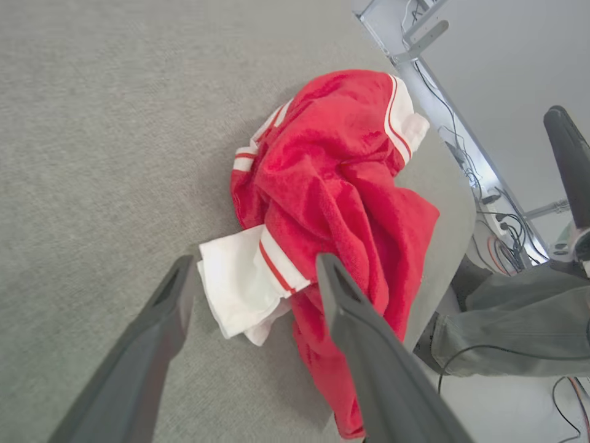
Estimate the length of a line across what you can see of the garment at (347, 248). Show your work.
Actual size ≈ 13.6 cm
Edges: (235, 206), (420, 276)
Size in pixels = √((420 - 235)² + (276 - 206)²) = 198 px
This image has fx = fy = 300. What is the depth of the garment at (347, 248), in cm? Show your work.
Distance = focal length × actual size / size in pixels = 300 × 13.6 / 198 = 20.6 cm
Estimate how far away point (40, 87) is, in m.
0.19
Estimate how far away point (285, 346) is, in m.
0.22
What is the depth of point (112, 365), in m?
0.06
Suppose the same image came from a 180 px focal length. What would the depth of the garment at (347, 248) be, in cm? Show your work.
Distance = focal length × actual size / size in pixels = 180 × 13.6 / 198 = 12.4 cm
